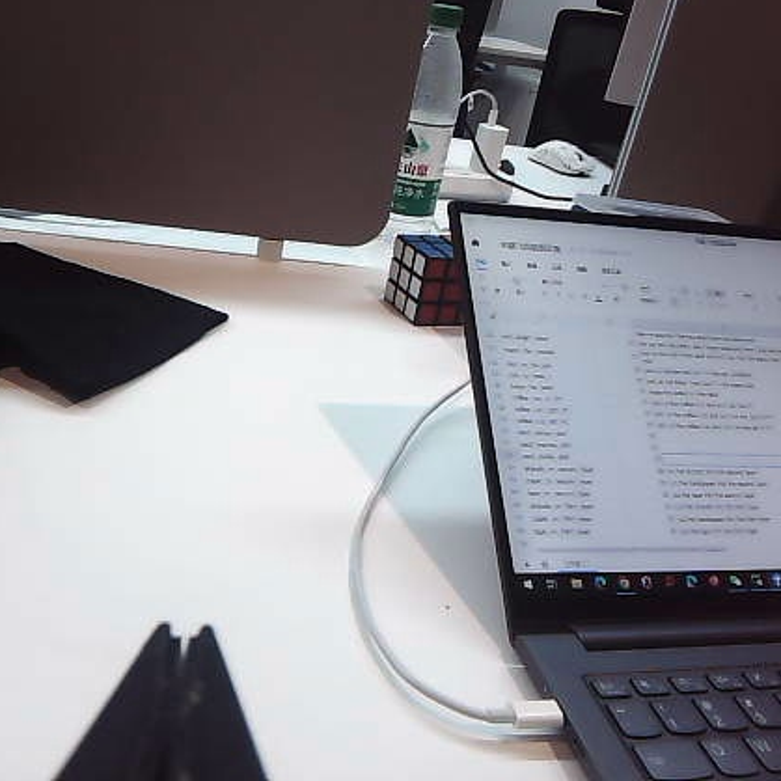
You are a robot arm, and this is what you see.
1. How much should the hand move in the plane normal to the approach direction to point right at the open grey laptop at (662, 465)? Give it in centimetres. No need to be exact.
Right: 19 cm, then down: 18 cm
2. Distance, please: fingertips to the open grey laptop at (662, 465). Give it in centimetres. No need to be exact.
Approximately 36 cm
